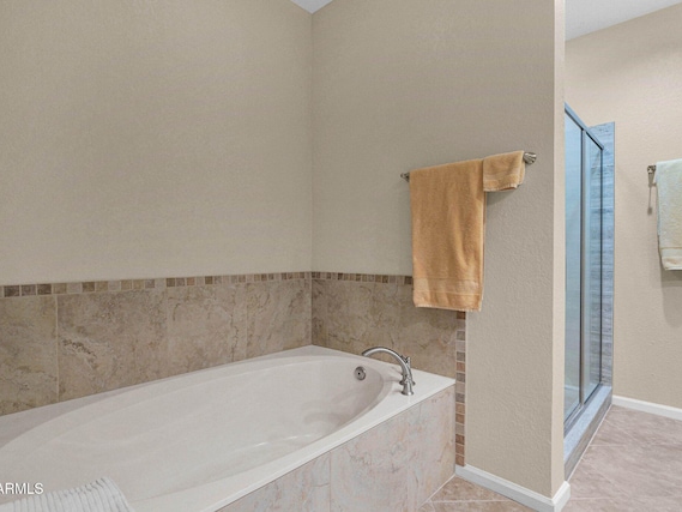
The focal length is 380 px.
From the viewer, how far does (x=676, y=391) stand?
2431 millimetres

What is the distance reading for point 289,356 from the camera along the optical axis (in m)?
2.19

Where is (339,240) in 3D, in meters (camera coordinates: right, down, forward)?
(-0.01, -0.10, 2.33)

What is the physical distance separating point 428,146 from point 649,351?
82.4 inches

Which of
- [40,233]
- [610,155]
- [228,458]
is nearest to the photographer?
[40,233]

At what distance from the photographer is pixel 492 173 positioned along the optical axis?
161 centimetres

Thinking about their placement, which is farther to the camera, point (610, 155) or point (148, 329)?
point (610, 155)

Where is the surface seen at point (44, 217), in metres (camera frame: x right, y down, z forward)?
(-1.13, -0.15, 1.45)

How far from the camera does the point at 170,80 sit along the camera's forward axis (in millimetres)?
1794

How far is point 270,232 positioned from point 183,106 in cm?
79

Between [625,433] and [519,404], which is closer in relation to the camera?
[519,404]

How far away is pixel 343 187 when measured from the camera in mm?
2303

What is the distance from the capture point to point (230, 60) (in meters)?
2.05

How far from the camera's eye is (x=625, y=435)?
2207 millimetres

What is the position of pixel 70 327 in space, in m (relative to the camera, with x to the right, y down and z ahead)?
(-1.07, 0.28, 1.50)

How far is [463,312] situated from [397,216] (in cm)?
61

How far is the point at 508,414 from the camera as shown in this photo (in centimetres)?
165

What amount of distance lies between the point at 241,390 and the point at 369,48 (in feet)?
6.50

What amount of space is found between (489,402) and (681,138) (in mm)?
2147

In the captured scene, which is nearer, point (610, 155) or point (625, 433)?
point (625, 433)

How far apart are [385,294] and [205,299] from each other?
94cm

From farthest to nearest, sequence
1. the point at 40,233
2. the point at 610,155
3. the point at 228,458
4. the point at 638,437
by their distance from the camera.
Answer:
1. the point at 610,155
2. the point at 638,437
3. the point at 228,458
4. the point at 40,233

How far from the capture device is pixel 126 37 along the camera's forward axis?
1.65 meters
